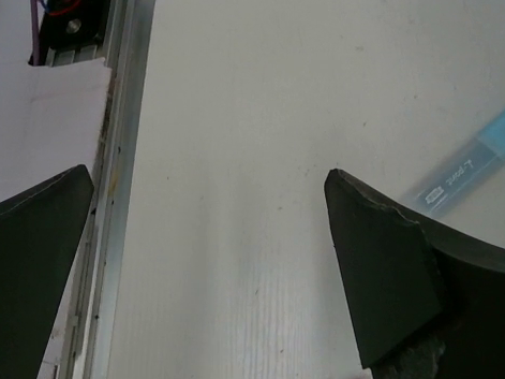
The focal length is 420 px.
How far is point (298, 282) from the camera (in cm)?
28.9
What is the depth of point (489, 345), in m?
0.061
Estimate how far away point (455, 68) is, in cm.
30.7
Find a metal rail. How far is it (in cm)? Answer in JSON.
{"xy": [123, 135], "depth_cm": 41.2}
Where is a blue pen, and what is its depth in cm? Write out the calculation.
Pixel: (483, 168)
Endpoints: (469, 142), (494, 171)
Size in pixels = √((494 − 469)² + (171 − 142)²) = 38 px
Real size ≈ 2.3 cm
Distance = focal length × real size / size in pixels = 420 × 2.3 / 38 = 25.4 cm
